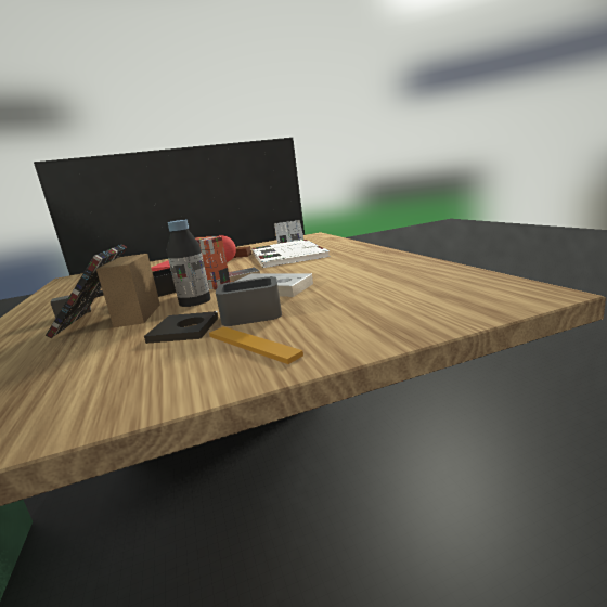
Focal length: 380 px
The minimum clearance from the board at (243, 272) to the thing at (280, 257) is 30 mm.
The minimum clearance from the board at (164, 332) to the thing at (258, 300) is 7 mm.
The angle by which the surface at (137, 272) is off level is 90°.
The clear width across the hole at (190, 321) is 37 mm.
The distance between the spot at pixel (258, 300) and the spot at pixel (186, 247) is 175 mm.
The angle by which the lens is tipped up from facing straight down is 72°.
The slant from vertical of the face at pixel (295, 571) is 90°.
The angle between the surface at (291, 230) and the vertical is 48°.
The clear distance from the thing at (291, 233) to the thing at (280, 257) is 22 mm.
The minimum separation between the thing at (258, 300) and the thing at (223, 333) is 16 mm.
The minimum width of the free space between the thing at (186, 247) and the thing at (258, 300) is 85 mm.
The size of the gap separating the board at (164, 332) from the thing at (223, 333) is 10 mm.
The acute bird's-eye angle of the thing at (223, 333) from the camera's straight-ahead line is 44°.
